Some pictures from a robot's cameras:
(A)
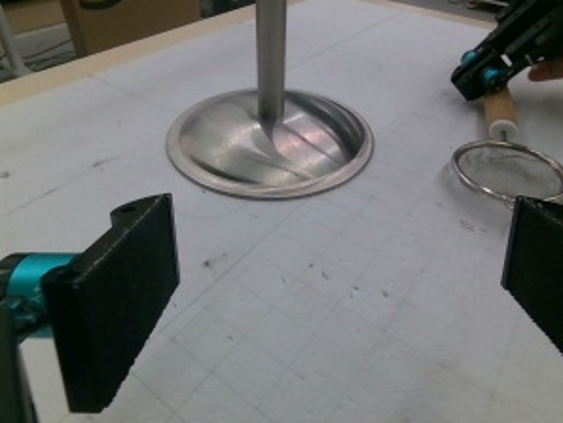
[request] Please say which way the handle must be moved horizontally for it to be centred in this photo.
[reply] left
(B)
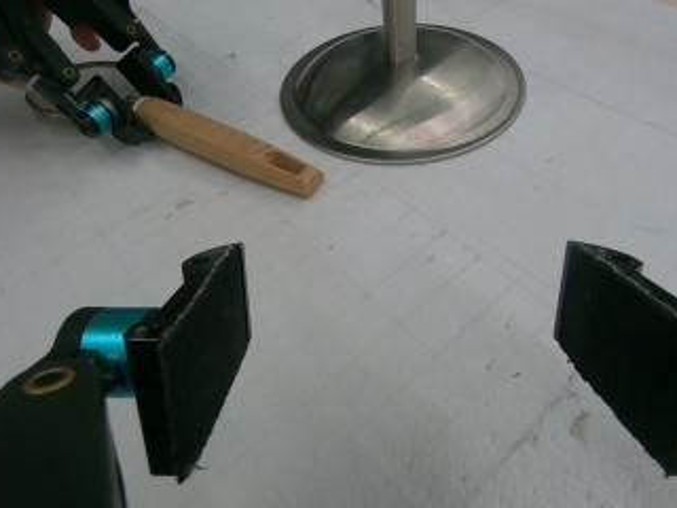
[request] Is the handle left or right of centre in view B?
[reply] left
